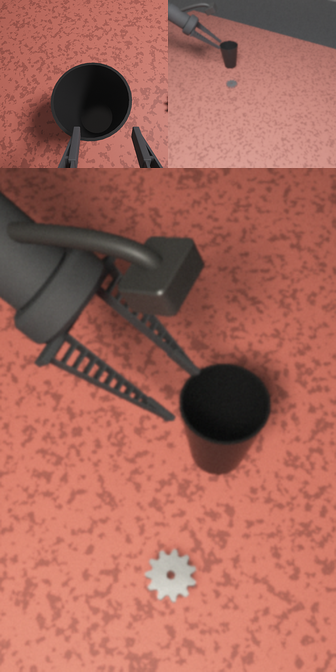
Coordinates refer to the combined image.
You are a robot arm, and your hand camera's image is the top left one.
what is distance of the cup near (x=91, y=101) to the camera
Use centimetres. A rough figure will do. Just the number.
26
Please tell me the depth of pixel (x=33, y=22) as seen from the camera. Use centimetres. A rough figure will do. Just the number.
36
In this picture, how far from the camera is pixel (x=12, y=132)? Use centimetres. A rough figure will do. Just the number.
26
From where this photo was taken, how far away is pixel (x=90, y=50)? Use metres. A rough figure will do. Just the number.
0.31
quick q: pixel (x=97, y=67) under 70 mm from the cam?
no
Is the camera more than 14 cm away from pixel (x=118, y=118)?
yes
